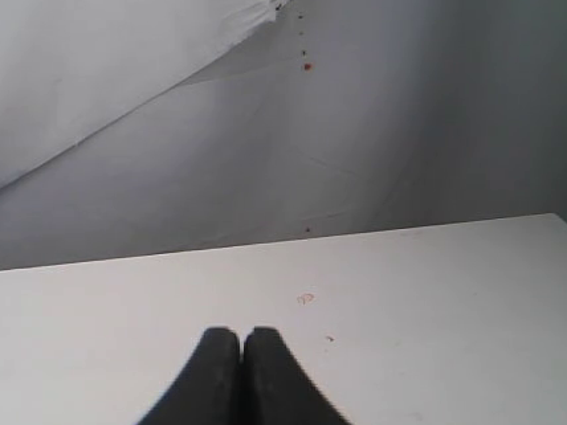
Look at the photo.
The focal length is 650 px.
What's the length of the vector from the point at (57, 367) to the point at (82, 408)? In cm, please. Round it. 6
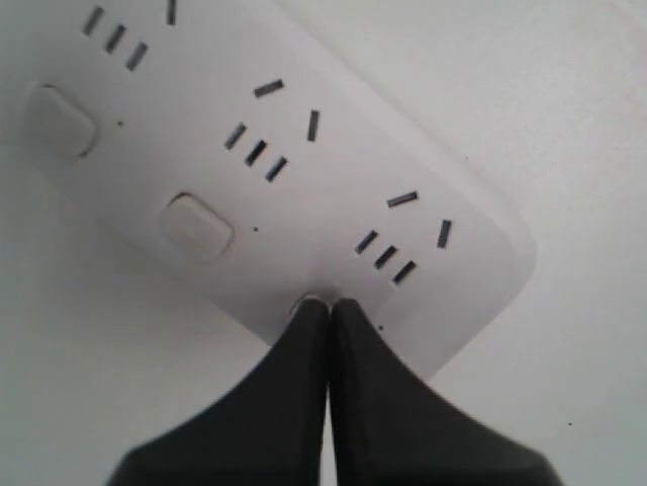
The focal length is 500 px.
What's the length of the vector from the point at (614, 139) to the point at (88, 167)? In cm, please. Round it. 14
